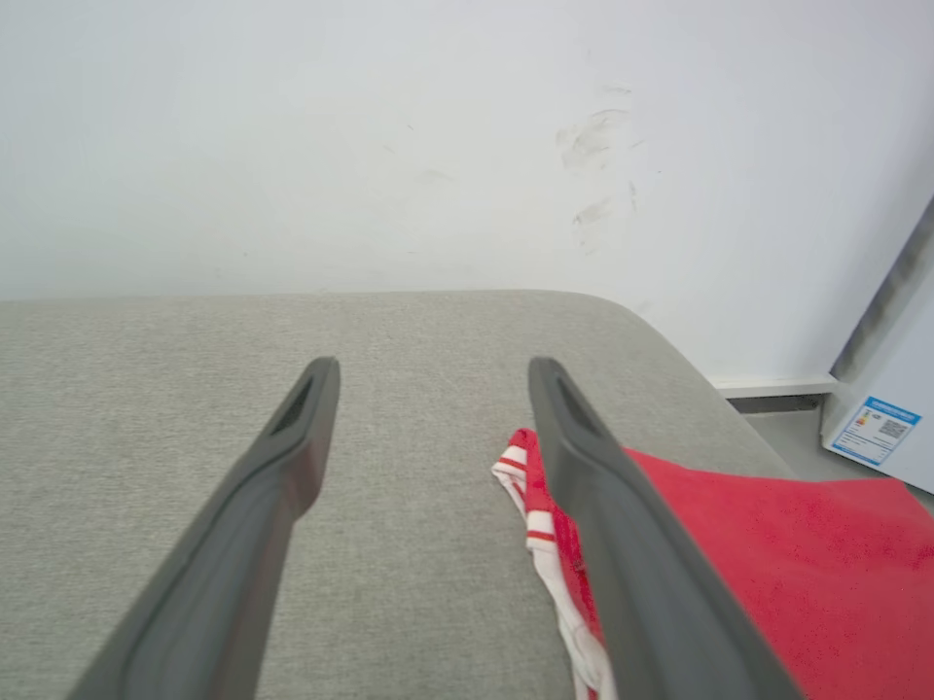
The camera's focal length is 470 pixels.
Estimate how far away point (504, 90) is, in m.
0.53
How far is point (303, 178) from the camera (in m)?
0.56
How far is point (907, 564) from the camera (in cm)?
20.5
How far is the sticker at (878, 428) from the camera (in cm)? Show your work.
Real size: about 10.0 cm
Edges: (856, 457), (895, 406)
Size in the image = sqrt((895 - 856)^2 + (457 - 406)^2) = 64 px
Depth = focal length * real size / size in the image = 470 * 10.0 / 64 = 73.4 cm
